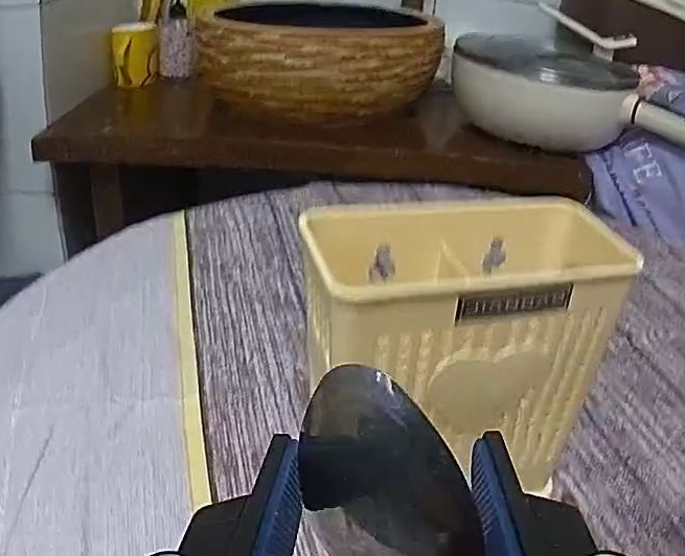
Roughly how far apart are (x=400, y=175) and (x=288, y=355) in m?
0.446

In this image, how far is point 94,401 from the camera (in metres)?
0.386

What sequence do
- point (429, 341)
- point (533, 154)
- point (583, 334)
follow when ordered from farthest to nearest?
point (533, 154) → point (583, 334) → point (429, 341)

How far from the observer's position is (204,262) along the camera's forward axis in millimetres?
528

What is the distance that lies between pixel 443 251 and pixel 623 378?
0.217 m

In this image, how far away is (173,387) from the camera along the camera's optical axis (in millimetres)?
404

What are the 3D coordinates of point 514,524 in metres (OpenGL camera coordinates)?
(0.024, -0.035, -0.085)

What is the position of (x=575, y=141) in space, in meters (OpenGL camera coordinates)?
(0.320, 0.190, -0.832)

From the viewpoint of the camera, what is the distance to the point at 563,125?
0.811 meters

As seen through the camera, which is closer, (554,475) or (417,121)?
(554,475)

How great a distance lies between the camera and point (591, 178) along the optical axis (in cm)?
82.7

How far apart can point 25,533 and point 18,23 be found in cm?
78.5

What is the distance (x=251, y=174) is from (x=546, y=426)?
77.2 centimetres

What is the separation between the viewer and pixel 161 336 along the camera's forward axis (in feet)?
1.469

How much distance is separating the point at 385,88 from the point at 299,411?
0.581 meters

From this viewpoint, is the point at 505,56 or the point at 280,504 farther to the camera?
the point at 505,56

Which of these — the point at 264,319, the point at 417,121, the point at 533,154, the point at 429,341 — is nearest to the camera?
the point at 429,341

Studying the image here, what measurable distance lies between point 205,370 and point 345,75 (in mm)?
523

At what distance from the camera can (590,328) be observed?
0.889 ft

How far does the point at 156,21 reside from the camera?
1078 mm

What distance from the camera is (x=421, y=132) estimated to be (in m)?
0.902

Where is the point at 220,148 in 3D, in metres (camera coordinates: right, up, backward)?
(-0.164, 0.172, -0.836)

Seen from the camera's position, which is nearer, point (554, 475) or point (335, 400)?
point (335, 400)
